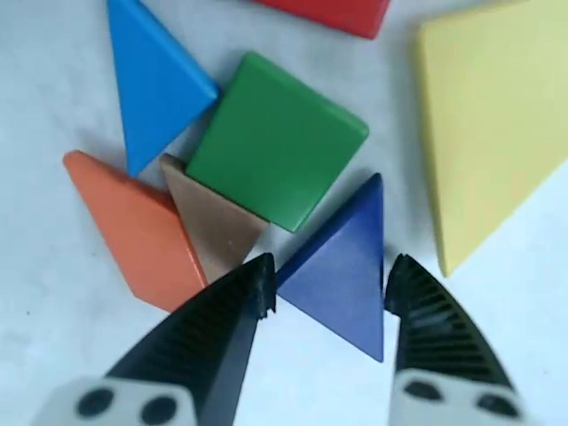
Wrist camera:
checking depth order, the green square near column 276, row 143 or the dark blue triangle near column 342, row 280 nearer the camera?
The green square.
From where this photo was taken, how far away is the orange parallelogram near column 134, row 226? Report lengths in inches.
Approximately 4.9 inches.
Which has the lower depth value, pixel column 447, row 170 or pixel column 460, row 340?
Pixel column 460, row 340.
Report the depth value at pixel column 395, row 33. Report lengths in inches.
Approximately 4.0 inches.
